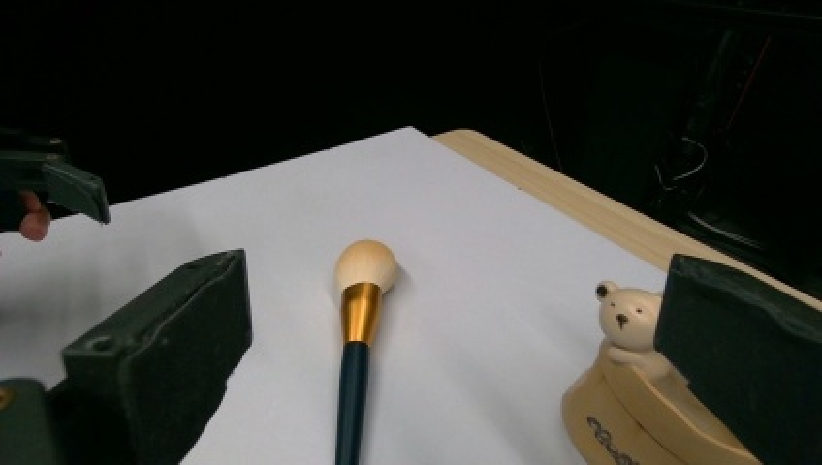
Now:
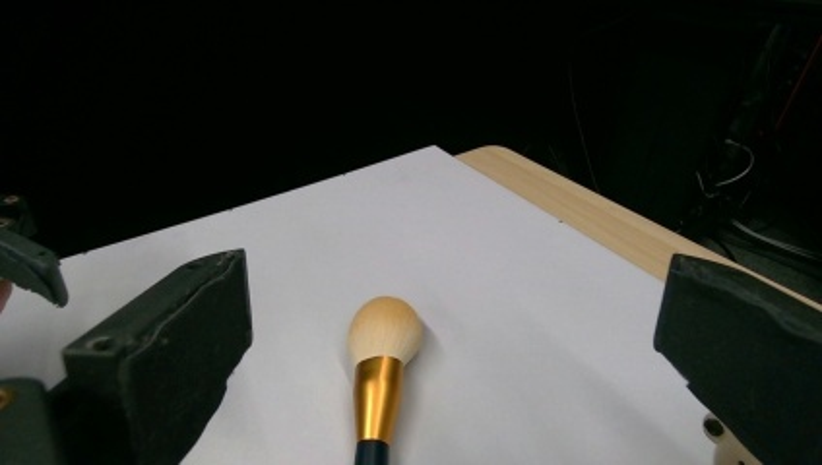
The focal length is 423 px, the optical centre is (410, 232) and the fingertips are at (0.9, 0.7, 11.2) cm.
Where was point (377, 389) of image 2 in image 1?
[360, 306]
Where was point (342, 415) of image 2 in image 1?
[329, 332]
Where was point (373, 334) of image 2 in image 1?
[357, 265]
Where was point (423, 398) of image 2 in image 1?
[397, 319]
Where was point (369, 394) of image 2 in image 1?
[353, 309]
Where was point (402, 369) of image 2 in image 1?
[380, 295]
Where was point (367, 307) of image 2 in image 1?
[352, 246]
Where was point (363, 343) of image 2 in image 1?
[348, 273]
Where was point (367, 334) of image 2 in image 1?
[352, 265]
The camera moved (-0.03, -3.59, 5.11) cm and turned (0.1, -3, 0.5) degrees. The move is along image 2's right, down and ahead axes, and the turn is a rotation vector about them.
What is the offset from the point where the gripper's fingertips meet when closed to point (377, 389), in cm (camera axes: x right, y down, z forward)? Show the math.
Match in image 1: (360, 306)
Lens distortion: small
With the camera's turn undone = (360, 306) rotated by (-0.1, 3, -0.5) degrees = (383, 307)
Shift in y = 307 - 389 = -82 px
Pixels from centre = 307 - 232 = 75 px
Depth = (focal length * move down - pixels from centre * move ahead) / shift = (423 * (-3.59) - 75 * 5.11) / (-82) = (-1518.57 - 383.25) / (-82) = -1901.82 / (-82) = 23.2 cm
Right of the camera = (x - centre x) * depth / focal length = (377 - 410) * 23.2 / 423 = -1.8 cm
Down from the camera = (y - centre y) * depth / focal length = (389 - 232) * 23.2 / 423 = 8.6 cm
Offset = (right, down, depth) - fingertips = (-1.8, 8.6, 23.2) - (0.9, 0.7, 11.2) = (-2.7, 7.9, 12.0) cm
Between the fingers? no
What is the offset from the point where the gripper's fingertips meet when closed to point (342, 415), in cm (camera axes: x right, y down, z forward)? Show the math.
Match in image 1: (329, 332)
Lens distortion: small
With the camera's turn undone = (329, 332) rotated by (-0.1, 3, -0.5) degrees = (353, 333)
Shift in y = 333 - 415 = -82 px
Pixels from centre = 333 - 232 = 101 px
Depth = (focal length * move down - pixels from centre * move ahead) / shift = (423 * (-3.59) - 101 * 5.11) / (-82) = (-1518.57 - 516.11) / (-82) = -2034.68 / (-82) = 24.8 cm
Right of the camera = (x - centre x) * depth / focal length = (342 - 410) * 24.8 / 423 = -4.0 cm
Down from the camera = (y - centre y) * depth / focal length = (415 - 232) * 24.8 / 423 = 10.7 cm
Offset = (right, down, depth) - fingertips = (-4.0, 10.7, 24.8) - (0.9, 0.7, 11.2) = (-4.9, 10.0, 13.6) cm
Between the fingers? no
